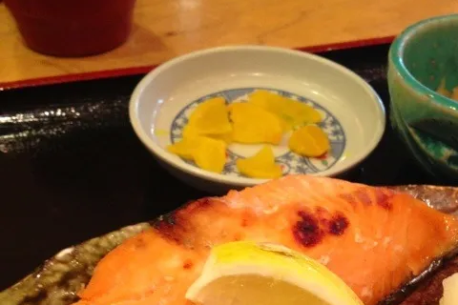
[request] Give an estimate of the overall length of the small white bowl at pixel (240, 80). Say it as you would aloud.
[reply] Ten centimetres.
[request] What's the distance to the small white bowl at pixel (240, 80) from the camera position? Say it as you would aloud.
[reply] Forty centimetres.
